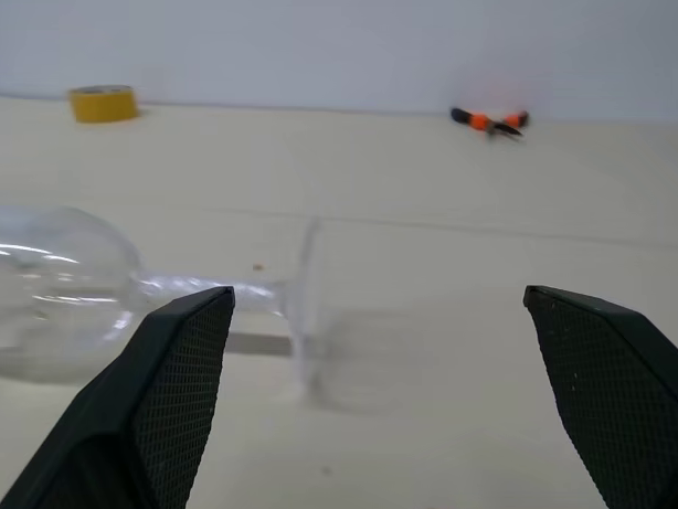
Relative to the camera, point (145,337) sits at a depth of 2.8 inches.
Relative to the camera, point (663,417) sits at a depth of 2.4 inches.
Relative to the camera, point (147,396) sits at a depth of 2.4 inches.
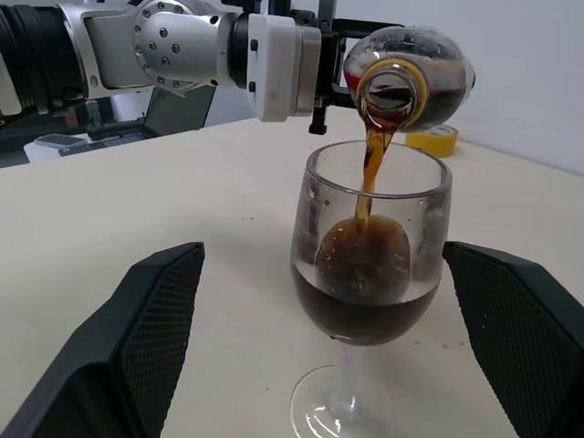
Relative to the camera, point (36,99) sits at a depth of 9.1 inches.
Relative to the camera, point (318,276) sits at a depth of 6.3 inches.
Relative to the camera, point (165,369) sits at a depth of 2.8 inches.
